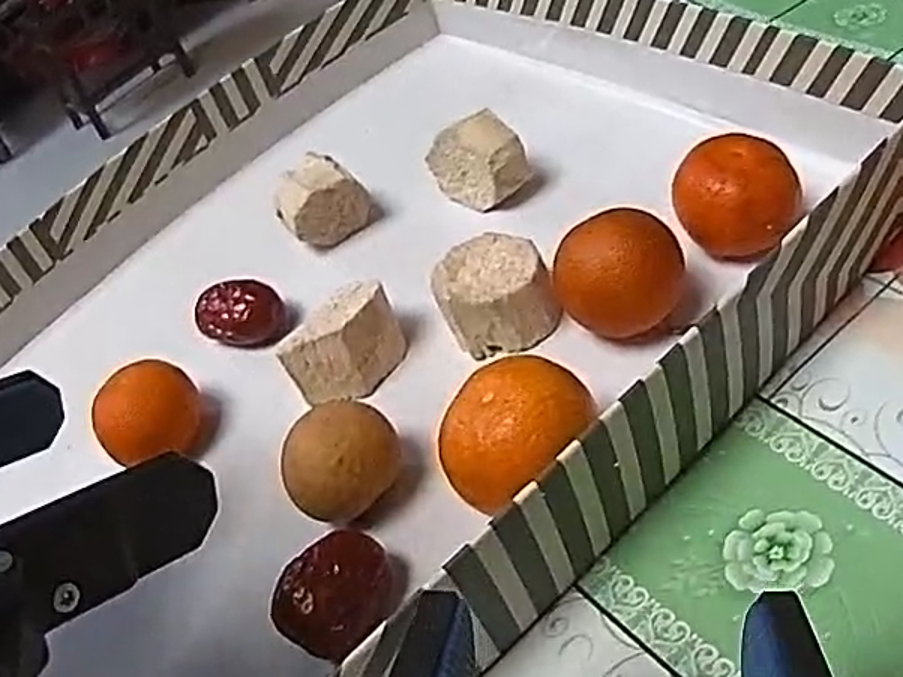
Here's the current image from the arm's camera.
Query: Which side of the photo, top or bottom, should a crop start from so that the beige crumbly chunk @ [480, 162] disappears before the tan round fruit @ [339, 461]?
1) bottom 2) top
Result: 2
Query: Picture a shutter sliding up over the image from the bottom. Which gets covered first: the tan round fruit @ [339, 461] or the beige crumbly chunk?
1) the tan round fruit 2) the beige crumbly chunk
Result: 1
Query: If this image had been mistakenly mirrored left-to-right, on which side of the beige crumbly chunk would the tan round fruit @ [339, 461] appear, right or left?
1) left 2) right
Result: 2
